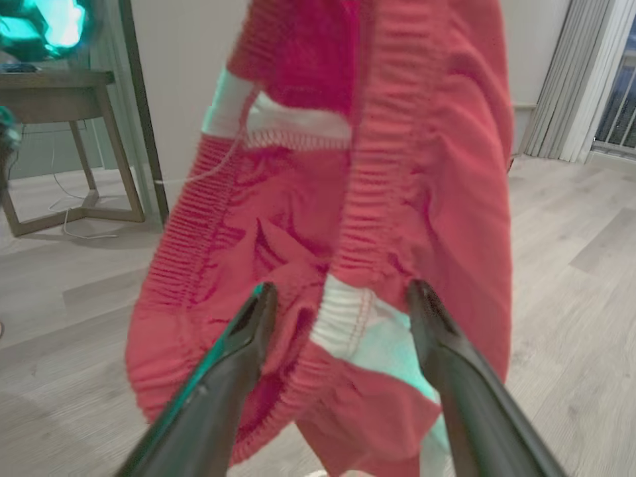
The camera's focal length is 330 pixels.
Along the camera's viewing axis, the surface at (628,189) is 7.9 feet out.
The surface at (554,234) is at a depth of 5.1 feet.
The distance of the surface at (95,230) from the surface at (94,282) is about 1.3 feet.
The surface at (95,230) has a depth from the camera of 4.6 feet.
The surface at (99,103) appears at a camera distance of 4.1 feet.
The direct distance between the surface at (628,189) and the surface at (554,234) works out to 5.1 feet.
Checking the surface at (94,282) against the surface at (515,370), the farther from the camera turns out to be the surface at (94,282).
